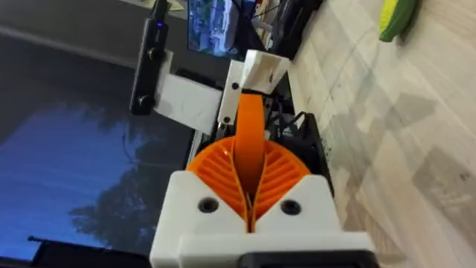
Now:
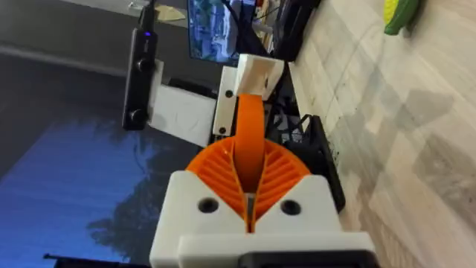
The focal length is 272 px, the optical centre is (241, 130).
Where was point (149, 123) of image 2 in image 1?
[156, 109]
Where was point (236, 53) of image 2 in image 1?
[233, 49]
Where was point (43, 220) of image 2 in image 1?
[26, 204]
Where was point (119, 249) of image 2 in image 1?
[100, 238]
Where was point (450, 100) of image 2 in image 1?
[434, 104]
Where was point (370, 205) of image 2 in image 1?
[357, 197]
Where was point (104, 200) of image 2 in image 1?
[90, 187]
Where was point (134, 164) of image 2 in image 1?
[123, 152]
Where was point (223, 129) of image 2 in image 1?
[228, 119]
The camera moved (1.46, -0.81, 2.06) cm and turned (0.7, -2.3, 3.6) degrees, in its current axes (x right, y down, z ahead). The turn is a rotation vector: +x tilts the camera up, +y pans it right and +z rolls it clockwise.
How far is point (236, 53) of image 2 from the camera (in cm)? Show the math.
In image 1: (233, 49)
Lens distortion: small
With the camera's turn undone = (233, 49) rotated by (-0.7, 2.3, -3.6) degrees = (239, 53)
Disparity in x = 239 - 236 = 3 px, too small to triangulate
Depth by eye ≈ 177.5 cm
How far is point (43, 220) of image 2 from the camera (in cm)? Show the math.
In image 1: (26, 204)
Lens distortion: small
With the camera's turn undone = (26, 204) rotated by (-0.7, 2.3, -3.6) degrees = (47, 218)
Disparity in x = 47 - 43 = 4 px, too small to triangulate
Depth by eye ≈ 203.5 cm
